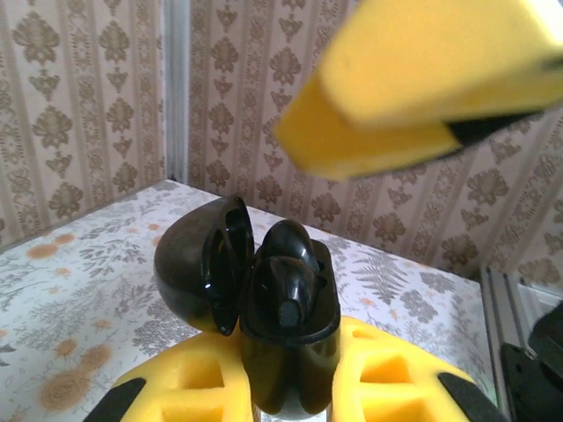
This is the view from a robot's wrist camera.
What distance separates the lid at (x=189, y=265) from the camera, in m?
0.060 m
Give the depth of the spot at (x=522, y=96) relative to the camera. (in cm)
6.4 cm
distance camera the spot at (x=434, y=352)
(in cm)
45.7 cm
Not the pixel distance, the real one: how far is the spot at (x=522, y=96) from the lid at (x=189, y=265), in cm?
7.0 cm
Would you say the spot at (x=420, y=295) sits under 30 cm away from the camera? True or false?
false
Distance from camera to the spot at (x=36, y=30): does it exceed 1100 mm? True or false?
false
